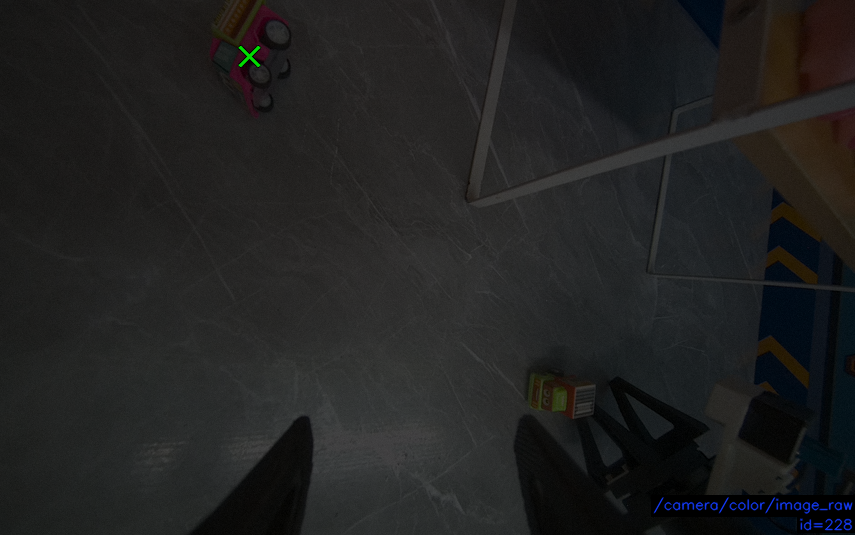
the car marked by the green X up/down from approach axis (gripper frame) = Up by 4 inches
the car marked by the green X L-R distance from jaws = Left by 3 inches
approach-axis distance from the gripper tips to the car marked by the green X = 5 inches
